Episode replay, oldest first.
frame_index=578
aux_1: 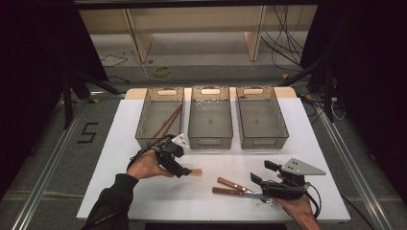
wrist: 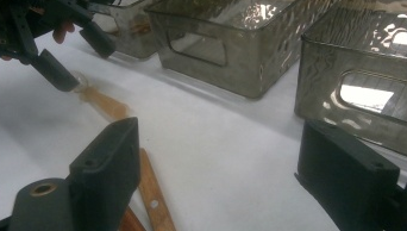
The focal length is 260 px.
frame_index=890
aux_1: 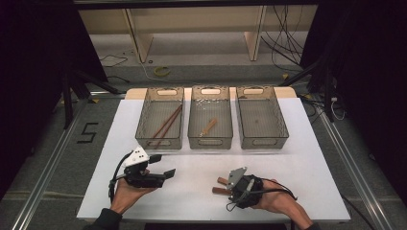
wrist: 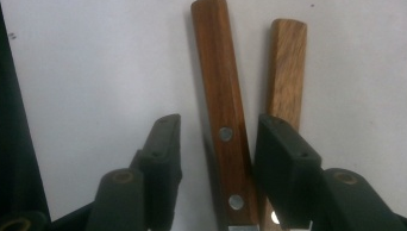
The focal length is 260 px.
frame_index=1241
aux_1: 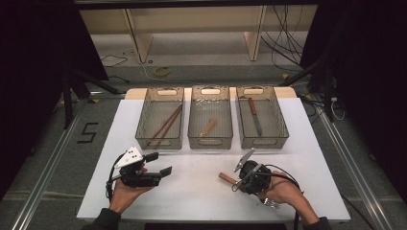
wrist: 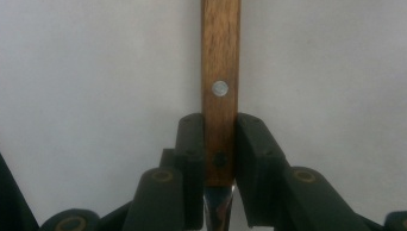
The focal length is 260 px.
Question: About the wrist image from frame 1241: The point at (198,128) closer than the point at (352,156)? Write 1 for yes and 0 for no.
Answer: 1

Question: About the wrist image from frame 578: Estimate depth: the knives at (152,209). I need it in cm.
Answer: 17.9 centimetres

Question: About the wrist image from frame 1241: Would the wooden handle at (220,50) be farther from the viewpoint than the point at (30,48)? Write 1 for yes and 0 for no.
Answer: 0

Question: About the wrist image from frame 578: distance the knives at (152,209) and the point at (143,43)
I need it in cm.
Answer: 24.2 centimetres

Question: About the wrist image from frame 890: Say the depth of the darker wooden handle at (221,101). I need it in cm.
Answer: 10.9 centimetres

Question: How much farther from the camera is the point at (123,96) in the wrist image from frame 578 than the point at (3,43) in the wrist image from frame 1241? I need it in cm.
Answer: 18.2 centimetres

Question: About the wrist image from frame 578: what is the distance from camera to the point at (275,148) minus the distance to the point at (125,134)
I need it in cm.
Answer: 13.5 centimetres

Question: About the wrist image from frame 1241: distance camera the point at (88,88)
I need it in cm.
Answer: 12.3 centimetres

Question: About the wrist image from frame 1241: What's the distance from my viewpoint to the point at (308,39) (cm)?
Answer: 12.2 centimetres

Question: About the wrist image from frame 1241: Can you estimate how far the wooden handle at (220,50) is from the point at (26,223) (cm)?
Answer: 12.2 centimetres

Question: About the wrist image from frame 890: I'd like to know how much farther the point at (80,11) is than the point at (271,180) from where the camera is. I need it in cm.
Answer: 3.6 centimetres

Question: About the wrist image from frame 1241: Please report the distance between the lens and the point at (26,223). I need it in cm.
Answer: 12.1 centimetres

